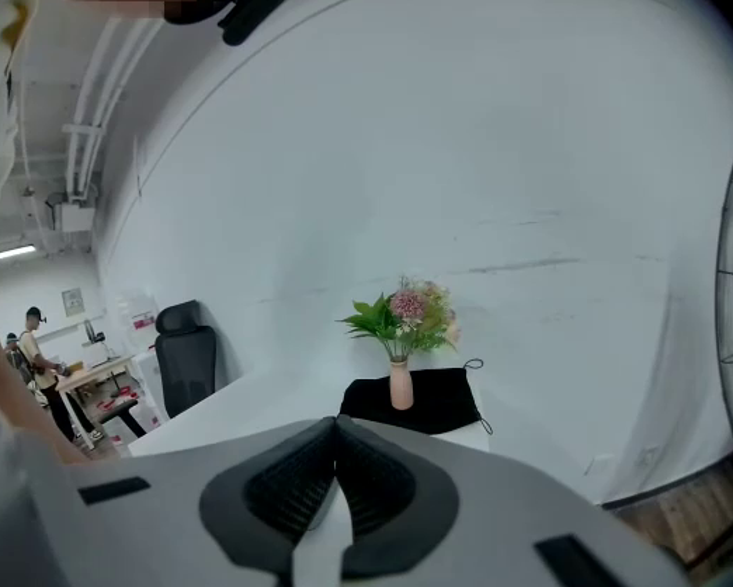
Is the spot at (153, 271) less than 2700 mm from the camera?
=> yes
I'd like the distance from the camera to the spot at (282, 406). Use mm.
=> approximately 542 mm
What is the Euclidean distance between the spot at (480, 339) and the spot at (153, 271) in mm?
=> approximately 1889 mm
